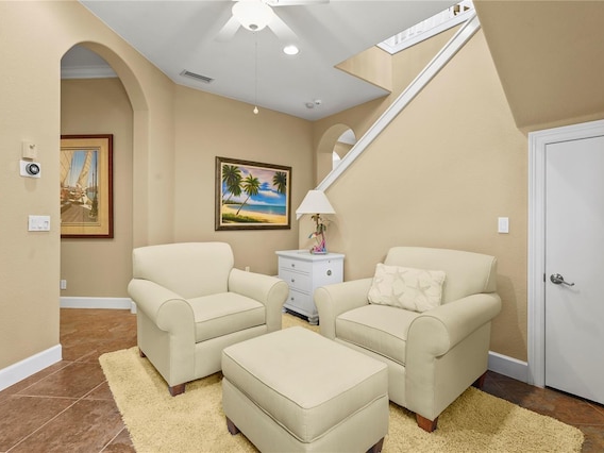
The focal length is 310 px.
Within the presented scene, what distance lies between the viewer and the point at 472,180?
2.50 m

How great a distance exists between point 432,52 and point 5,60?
13.7 ft

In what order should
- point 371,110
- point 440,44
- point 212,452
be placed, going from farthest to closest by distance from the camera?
point 371,110
point 440,44
point 212,452

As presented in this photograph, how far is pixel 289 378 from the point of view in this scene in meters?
1.38

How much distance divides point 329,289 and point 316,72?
2.77 meters

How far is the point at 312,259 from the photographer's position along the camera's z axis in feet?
10.8

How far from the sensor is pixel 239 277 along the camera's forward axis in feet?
9.34

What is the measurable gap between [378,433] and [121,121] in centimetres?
424

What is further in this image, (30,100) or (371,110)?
(371,110)

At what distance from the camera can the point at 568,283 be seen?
203 cm

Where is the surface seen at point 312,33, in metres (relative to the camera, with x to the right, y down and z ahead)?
(0.10, -1.86, 3.00)

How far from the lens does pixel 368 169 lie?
3.29 meters

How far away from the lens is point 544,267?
2.14 m

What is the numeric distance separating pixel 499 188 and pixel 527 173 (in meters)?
0.21

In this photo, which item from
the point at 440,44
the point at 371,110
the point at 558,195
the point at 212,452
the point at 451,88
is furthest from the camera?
the point at 371,110

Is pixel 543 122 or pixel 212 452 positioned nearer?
pixel 212 452

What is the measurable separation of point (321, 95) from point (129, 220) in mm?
3082

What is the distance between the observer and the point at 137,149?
369 centimetres

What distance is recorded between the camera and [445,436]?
5.40 feet

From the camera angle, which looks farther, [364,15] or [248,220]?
[248,220]

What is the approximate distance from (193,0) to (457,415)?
3530 mm

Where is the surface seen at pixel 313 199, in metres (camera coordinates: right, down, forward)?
(0.13, -0.31, 3.55)

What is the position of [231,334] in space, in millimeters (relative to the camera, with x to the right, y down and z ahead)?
(-513, 790, 2301)
